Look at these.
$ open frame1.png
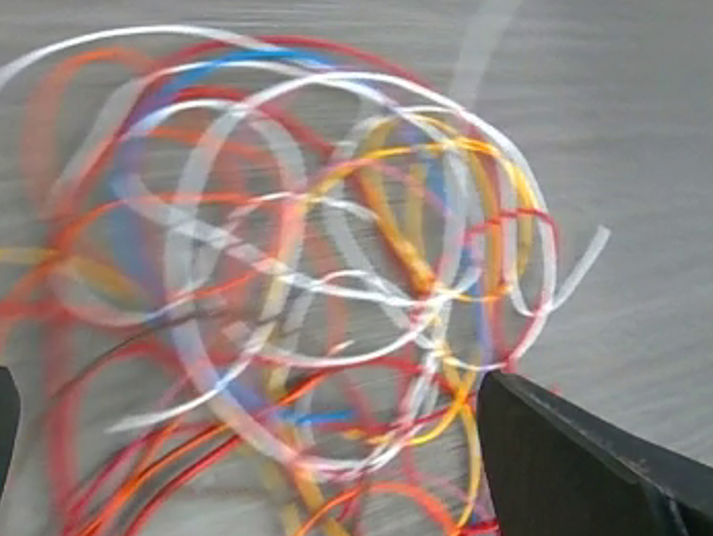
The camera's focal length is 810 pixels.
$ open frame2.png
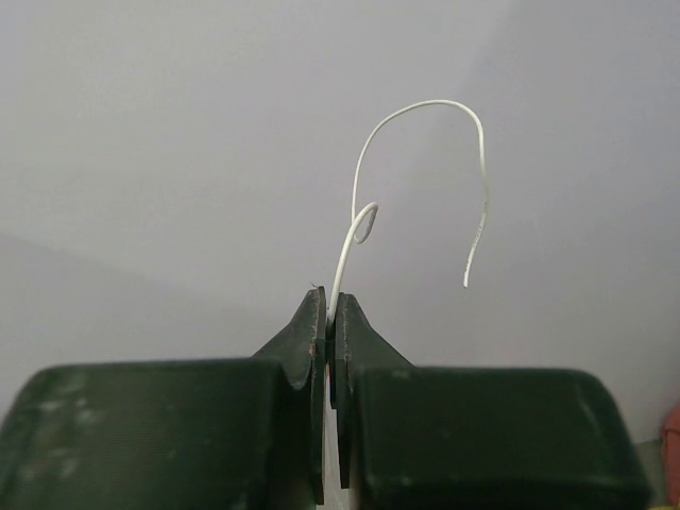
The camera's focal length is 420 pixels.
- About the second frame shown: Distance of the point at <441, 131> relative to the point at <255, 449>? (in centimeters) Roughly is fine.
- roughly 48 centimetres
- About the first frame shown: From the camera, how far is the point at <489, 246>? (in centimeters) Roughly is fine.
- Approximately 35 centimetres.
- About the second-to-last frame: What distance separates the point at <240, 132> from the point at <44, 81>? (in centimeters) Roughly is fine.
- Close to 7 centimetres.
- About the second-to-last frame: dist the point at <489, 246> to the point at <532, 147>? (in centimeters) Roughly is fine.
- About 6 centimetres apart.
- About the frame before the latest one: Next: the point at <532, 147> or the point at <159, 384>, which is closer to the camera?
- the point at <159, 384>
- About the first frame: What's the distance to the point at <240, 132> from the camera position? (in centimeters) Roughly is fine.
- Roughly 29 centimetres.
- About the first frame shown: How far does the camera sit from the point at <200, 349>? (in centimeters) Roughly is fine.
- 26 centimetres.
